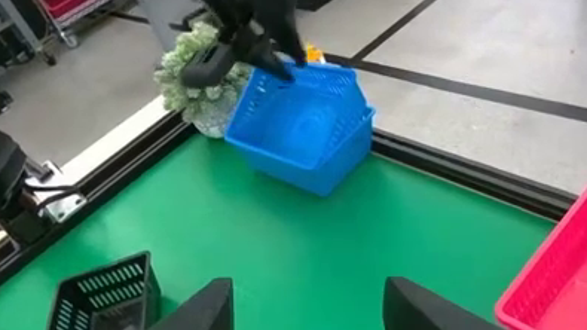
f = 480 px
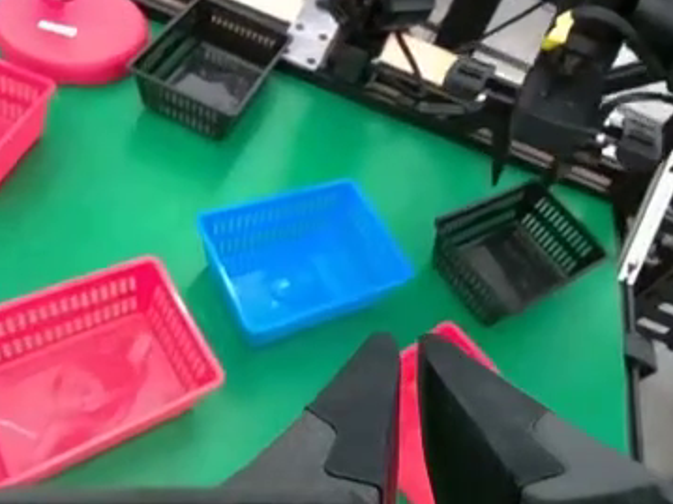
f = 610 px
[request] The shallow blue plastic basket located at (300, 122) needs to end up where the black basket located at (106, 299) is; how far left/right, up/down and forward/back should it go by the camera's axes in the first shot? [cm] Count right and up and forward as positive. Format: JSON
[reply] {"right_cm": -22.1, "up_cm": -21.1, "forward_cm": -9.0}
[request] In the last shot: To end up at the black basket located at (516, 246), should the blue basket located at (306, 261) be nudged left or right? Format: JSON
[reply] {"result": "right"}
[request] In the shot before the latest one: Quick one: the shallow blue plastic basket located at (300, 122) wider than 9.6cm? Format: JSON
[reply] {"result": true}
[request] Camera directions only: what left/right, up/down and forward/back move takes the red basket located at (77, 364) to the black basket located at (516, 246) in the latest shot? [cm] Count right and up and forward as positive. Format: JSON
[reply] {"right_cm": 37.1, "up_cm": 8.7, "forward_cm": 20.6}
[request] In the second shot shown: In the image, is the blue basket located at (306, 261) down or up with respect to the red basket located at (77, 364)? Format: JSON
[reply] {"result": "up"}
